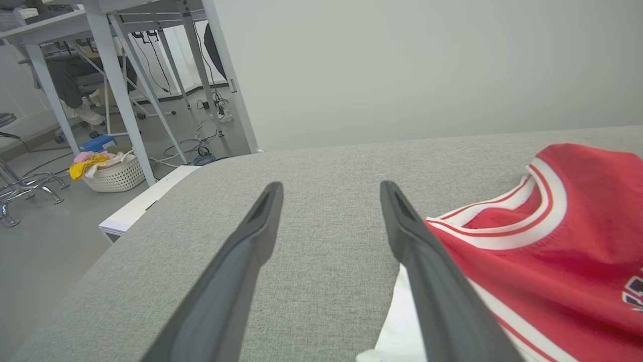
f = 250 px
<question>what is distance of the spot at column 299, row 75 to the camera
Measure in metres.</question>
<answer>Roughly 0.620 meters.</answer>
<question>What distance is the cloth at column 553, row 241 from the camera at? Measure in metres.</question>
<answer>Roughly 0.186 meters.</answer>
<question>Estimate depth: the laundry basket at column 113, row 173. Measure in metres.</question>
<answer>Roughly 1.106 meters.</answer>
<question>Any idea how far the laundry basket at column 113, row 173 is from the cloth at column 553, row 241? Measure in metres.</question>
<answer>Roughly 1.471 meters.</answer>
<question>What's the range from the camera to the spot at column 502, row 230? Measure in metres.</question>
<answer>Roughly 0.210 meters.</answer>
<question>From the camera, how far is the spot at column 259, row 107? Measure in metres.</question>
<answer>Roughly 0.686 meters.</answer>
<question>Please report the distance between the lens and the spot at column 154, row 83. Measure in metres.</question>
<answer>Roughly 2.510 meters.</answer>
